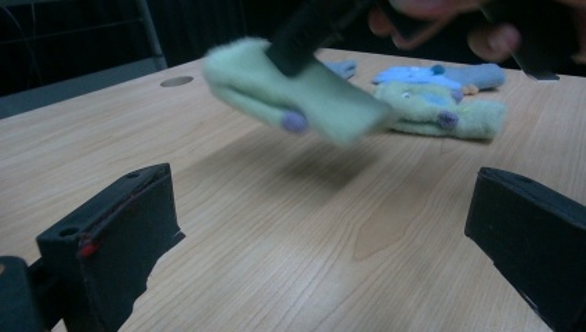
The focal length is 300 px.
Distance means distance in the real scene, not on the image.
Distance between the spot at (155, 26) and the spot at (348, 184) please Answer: about 1553 millimetres
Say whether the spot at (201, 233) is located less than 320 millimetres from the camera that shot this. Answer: yep
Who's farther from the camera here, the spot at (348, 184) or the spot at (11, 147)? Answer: the spot at (11, 147)
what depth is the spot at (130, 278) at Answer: about 70 millimetres
